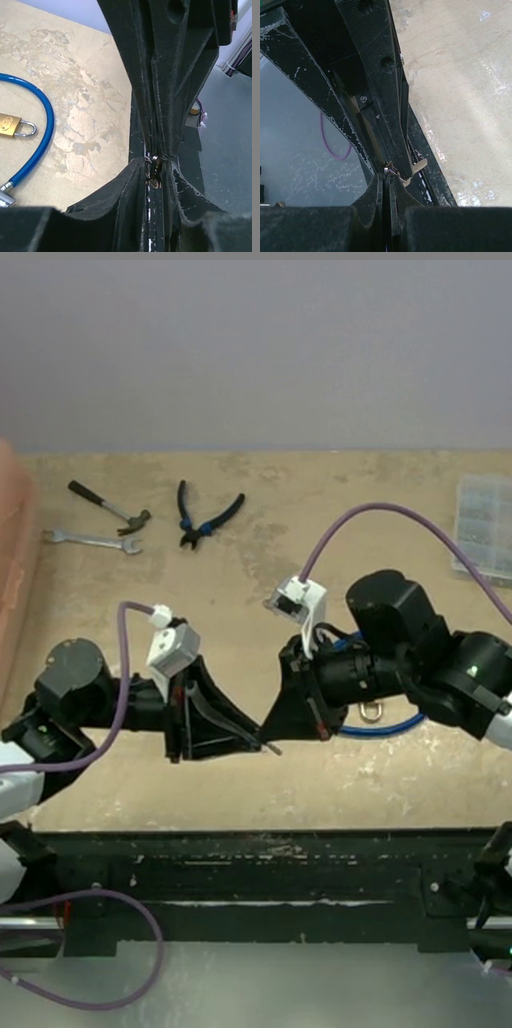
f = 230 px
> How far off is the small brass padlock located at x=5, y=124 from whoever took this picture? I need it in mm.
379
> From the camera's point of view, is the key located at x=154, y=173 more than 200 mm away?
Nope
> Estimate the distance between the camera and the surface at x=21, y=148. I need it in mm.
373
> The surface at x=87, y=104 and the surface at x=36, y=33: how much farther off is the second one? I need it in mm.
97
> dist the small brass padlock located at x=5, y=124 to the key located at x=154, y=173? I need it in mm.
318
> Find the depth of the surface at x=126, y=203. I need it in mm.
79
